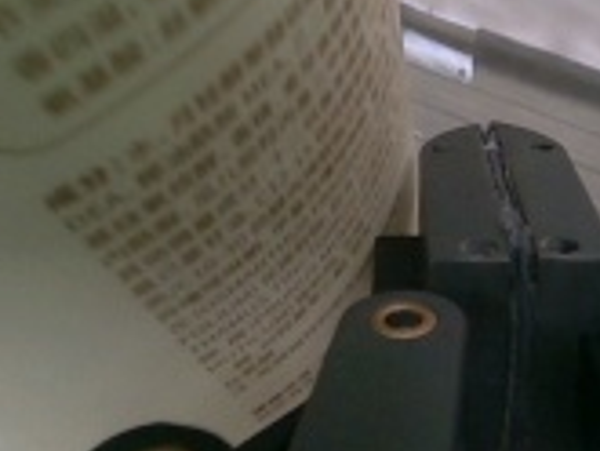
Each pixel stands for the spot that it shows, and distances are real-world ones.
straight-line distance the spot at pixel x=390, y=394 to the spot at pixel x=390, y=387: 1 millimetre
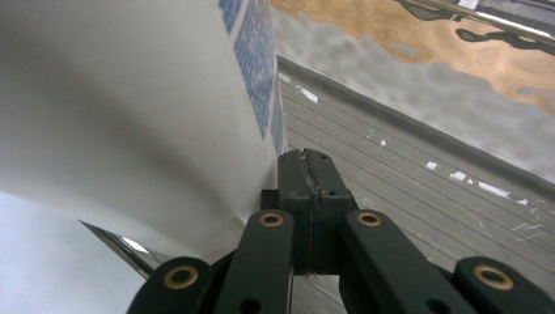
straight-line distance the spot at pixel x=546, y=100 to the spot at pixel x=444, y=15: 61 millimetres
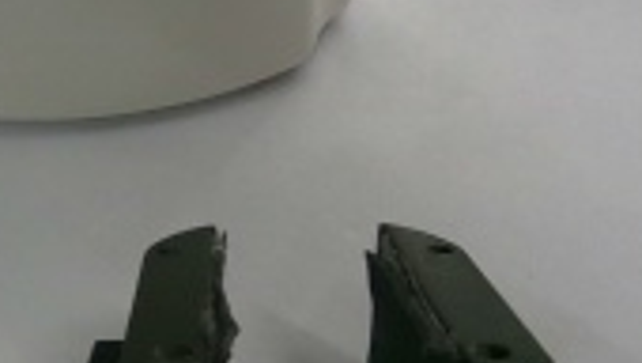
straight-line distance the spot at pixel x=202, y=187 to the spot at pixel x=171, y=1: 31 millimetres
